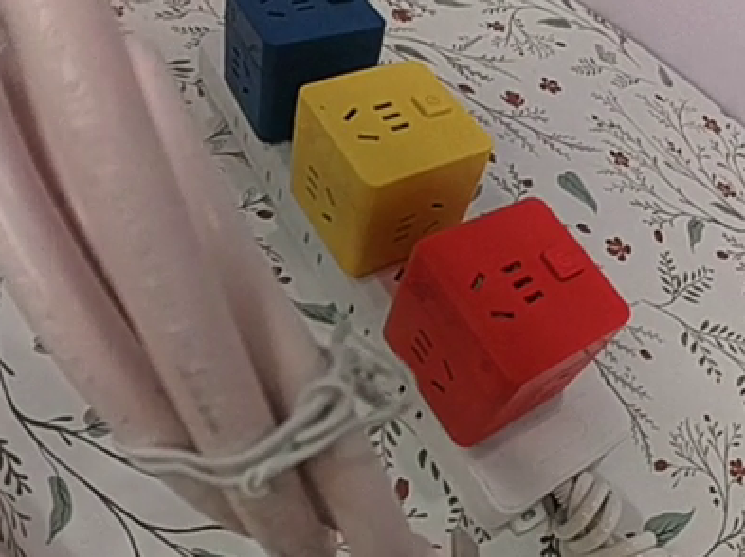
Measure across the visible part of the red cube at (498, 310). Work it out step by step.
Physical size ~ 7.6 cm
Edge pixels: (412, 369), (585, 253)
Apparent size = sqrt((585 - 412)**2 + (369 - 253)**2) = 208 px
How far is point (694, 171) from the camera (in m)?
0.423
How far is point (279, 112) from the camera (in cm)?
28.0
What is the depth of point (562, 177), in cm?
37.9
